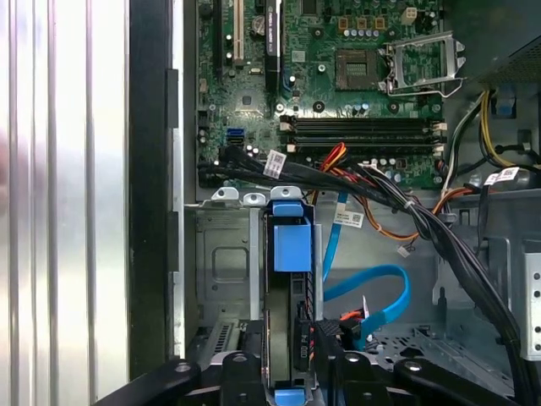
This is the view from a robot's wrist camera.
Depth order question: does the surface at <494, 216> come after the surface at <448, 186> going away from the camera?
no
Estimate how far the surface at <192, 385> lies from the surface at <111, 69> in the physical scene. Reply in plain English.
Around 14 inches, point to point.
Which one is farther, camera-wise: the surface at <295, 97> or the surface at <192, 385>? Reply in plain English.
It would be the surface at <295, 97>.
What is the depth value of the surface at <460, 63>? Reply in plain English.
Depth: 12 inches.
